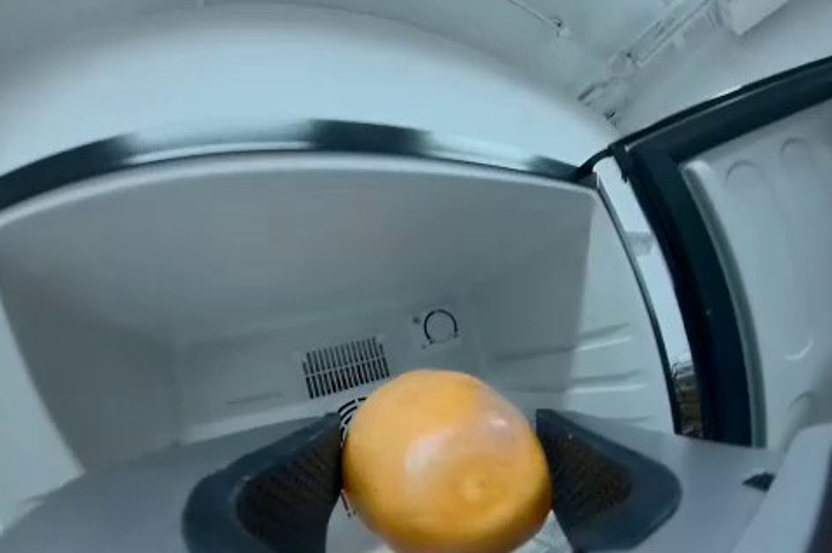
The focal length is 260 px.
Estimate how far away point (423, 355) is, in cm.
30.6
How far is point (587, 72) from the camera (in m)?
1.863
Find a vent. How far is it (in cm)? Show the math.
Pixel: (345, 366)
Edge pixels: (305, 376), (385, 357)
Size in pixels = sqrt((385 - 305)^2 + (376 - 357)^2) = 82 px
Physical size ≈ 8.7 cm
Depth = focal length * physical size / size in pixels = 260 * 8.7 / 82 = 27.6 cm
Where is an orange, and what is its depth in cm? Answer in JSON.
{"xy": [448, 456], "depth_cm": 6.2}
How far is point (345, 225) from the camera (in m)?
0.132
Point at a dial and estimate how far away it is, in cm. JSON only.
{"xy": [436, 327], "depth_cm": 32.6}
